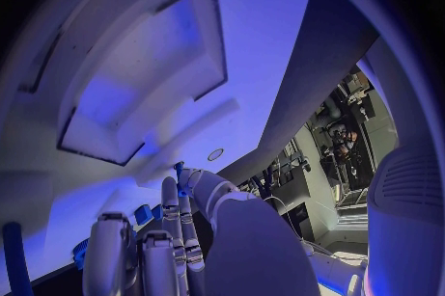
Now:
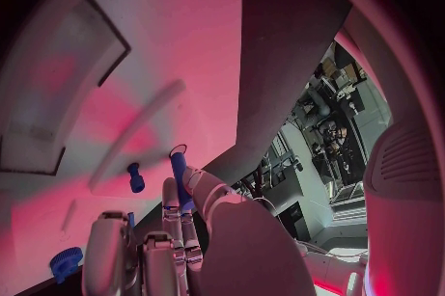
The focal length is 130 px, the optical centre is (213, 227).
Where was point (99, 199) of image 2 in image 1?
[140, 190]
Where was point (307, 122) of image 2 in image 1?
[317, 123]
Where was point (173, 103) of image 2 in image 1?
[225, 116]
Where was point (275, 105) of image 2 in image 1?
[295, 117]
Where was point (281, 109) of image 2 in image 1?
[299, 120]
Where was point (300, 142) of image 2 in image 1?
[309, 142]
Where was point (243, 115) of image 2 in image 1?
[269, 125]
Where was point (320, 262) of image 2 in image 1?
[325, 263]
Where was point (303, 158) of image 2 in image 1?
[311, 159]
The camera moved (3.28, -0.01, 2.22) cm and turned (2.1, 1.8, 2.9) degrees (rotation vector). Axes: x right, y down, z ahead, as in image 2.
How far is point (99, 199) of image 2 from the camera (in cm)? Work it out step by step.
In image 1: (140, 190)
Lens distortion: too large to triangulate
Depth ≈ 10.4 cm
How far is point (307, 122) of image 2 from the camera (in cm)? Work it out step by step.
In image 1: (317, 123)
Lens distortion: too large to triangulate
Depth ≈ 159.1 cm
